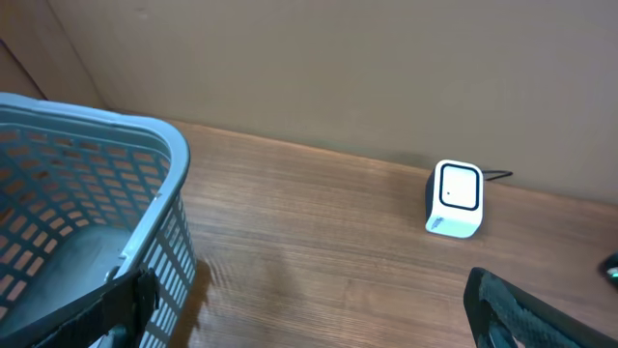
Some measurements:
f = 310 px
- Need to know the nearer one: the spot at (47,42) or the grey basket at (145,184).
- the grey basket at (145,184)
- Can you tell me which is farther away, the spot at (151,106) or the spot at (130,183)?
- the spot at (151,106)
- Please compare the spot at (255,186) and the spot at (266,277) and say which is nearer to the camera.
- the spot at (266,277)
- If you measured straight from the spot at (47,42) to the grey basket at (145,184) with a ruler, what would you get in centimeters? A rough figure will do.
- 44 centimetres
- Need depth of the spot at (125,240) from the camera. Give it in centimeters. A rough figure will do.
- 53 centimetres
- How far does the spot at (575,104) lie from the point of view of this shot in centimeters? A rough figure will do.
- 52 centimetres
